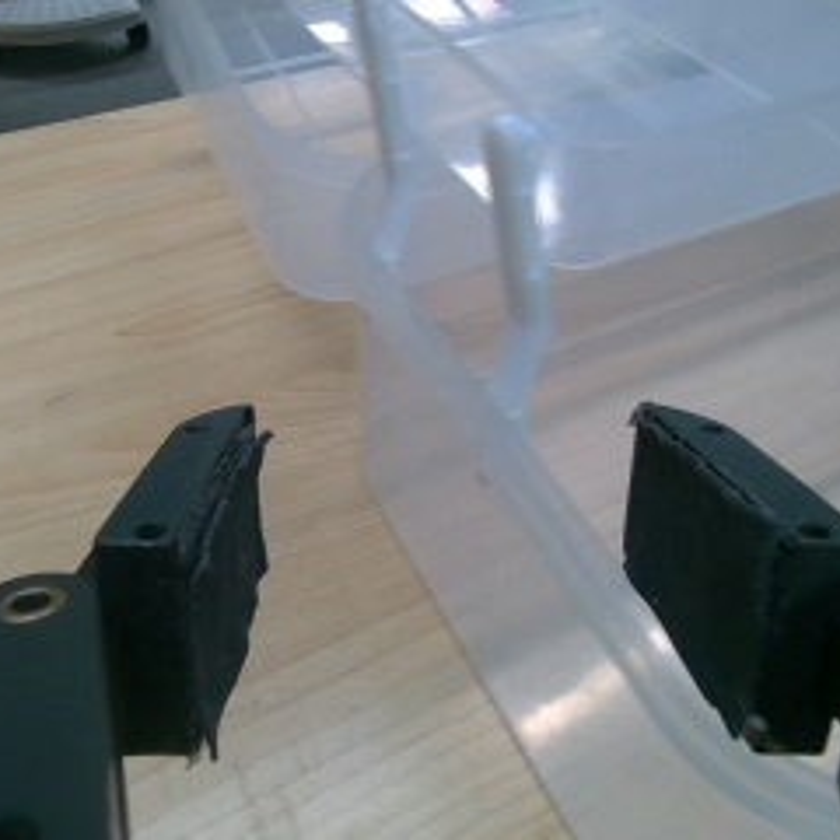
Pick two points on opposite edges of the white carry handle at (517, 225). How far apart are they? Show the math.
Actual size: about 5.9 cm
Endpoints: (516, 116), (520, 421)
Size in the image = sqrt((520 - 516)^2 + (421 - 116)^2) = 305 px
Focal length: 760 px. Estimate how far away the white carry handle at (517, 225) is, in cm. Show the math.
Depth = focal length * actual size / size in the image = 760 * 5.9 / 305 = 14.7 cm
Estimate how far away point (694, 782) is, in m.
0.205
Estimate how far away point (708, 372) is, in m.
0.305
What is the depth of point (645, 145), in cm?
15.4
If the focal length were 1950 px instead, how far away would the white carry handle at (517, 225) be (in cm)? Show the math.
Depth = focal length * actual size / size in the image = 1950 * 5.9 / 305 = 37.7 cm
